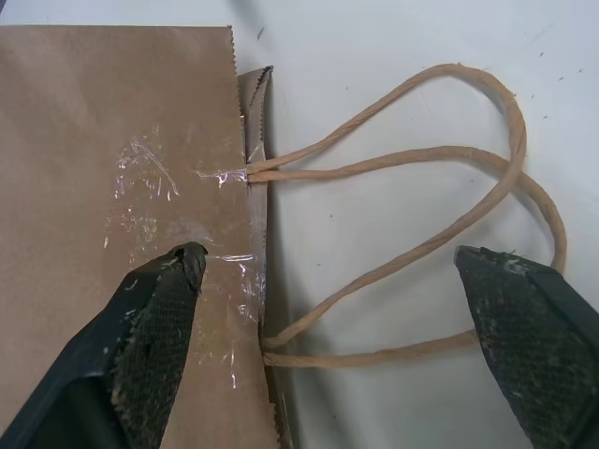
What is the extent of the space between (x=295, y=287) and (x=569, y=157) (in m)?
0.087

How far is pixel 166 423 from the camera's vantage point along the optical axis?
7.3cm

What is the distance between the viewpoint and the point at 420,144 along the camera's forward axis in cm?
11.4

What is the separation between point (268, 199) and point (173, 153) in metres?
0.042

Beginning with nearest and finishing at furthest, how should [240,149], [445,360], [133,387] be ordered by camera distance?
1. [133,387]
2. [445,360]
3. [240,149]

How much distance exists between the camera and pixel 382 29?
0.417 feet

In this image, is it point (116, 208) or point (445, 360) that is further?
point (116, 208)

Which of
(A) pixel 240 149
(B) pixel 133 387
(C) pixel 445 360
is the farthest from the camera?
(A) pixel 240 149

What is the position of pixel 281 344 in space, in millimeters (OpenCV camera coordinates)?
(-5, 39, 124)

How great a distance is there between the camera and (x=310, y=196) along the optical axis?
13.4cm

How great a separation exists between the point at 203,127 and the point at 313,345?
0.093 metres

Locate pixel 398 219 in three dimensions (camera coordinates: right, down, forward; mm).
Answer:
(31, -3, 113)

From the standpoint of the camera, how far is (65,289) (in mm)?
147

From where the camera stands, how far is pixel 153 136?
147 millimetres

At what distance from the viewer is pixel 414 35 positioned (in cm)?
12.0

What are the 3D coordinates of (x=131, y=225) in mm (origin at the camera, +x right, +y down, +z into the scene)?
(-64, -1, 142)

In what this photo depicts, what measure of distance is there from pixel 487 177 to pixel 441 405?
0.063 meters

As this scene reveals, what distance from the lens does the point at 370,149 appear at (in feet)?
0.405

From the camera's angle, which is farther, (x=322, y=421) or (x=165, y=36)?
(x=165, y=36)

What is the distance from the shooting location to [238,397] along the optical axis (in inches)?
4.92

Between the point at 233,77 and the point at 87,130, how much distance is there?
0.213 feet

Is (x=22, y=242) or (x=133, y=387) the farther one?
(x=22, y=242)

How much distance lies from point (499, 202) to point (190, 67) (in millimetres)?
126
